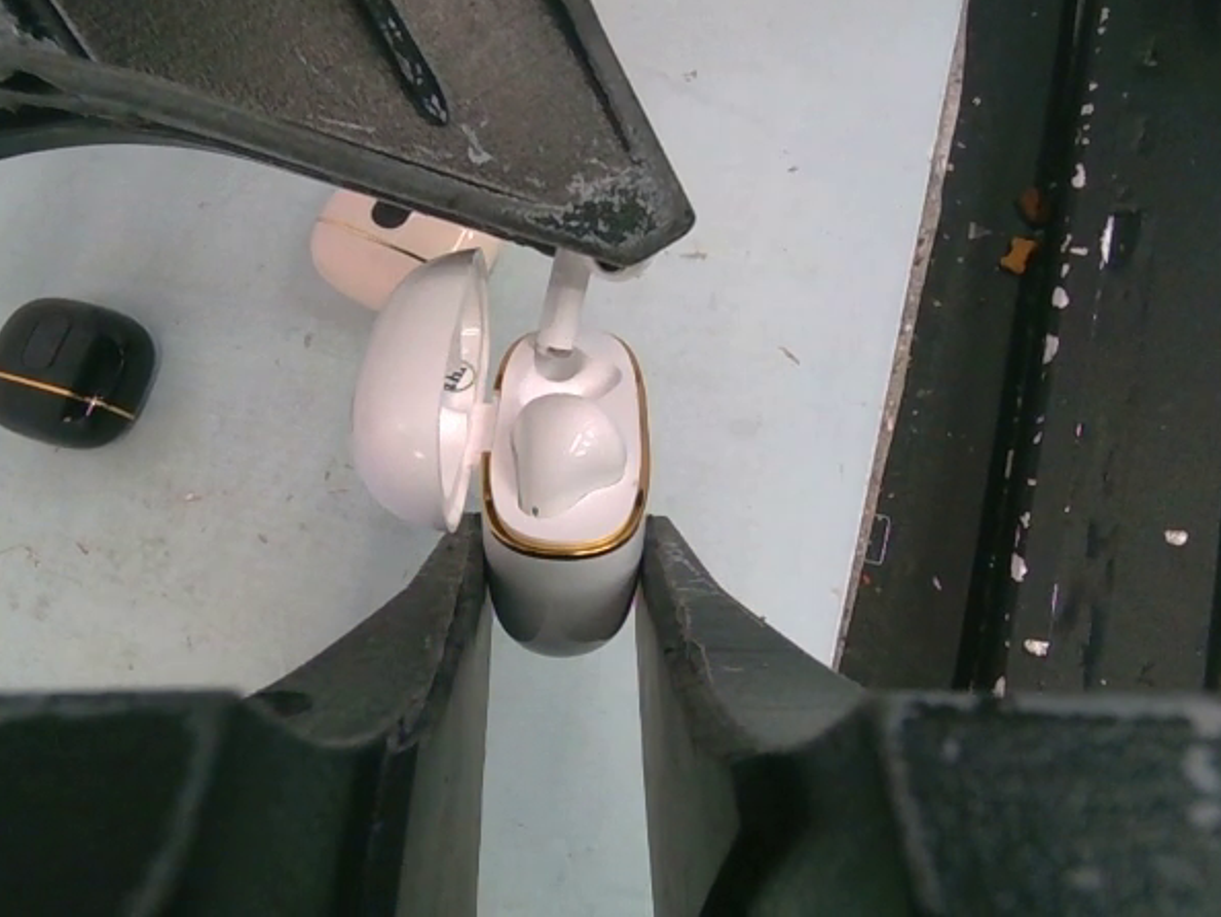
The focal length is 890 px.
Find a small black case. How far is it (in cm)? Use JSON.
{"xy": [70, 367], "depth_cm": 26.0}
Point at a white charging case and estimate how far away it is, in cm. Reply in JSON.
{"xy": [432, 428], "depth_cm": 10.6}
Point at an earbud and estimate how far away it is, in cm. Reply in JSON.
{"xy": [566, 443], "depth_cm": 11.0}
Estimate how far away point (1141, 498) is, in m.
0.196
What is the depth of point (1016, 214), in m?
0.235
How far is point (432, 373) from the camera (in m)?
0.110
